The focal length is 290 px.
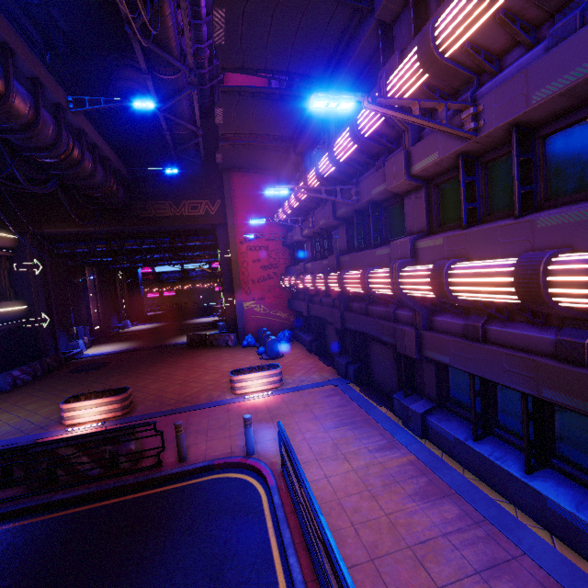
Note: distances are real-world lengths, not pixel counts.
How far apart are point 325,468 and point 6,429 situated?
39.5 ft

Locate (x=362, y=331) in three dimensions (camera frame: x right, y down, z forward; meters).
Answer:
(2.57, 1.40, 11.05)

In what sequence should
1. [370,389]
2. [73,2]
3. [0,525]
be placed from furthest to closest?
1. [73,2]
2. [370,389]
3. [0,525]

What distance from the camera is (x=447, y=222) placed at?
743cm

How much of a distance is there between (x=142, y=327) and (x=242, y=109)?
3041 cm

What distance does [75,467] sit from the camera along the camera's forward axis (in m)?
7.59

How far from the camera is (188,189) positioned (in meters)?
22.2

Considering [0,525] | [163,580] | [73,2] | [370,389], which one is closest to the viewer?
[163,580]

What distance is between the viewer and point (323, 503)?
6.11 meters

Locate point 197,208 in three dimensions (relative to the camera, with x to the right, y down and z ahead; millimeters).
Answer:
(-7361, -6524, 22328)

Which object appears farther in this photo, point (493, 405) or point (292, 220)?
point (292, 220)

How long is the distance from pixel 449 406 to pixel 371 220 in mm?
6048

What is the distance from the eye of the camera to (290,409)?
10.5 metres

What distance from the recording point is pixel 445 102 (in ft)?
17.6

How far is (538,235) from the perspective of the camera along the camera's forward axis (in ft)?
15.5

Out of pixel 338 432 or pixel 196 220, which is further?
pixel 196 220

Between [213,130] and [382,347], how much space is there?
2120cm

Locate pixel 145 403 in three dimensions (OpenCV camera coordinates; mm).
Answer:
(-6151, 4551, 12188)

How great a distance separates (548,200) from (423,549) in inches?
251

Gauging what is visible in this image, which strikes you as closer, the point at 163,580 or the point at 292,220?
the point at 163,580

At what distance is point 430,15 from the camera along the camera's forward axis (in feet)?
23.2

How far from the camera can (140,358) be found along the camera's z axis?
66.0 ft

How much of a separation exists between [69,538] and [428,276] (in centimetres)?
931
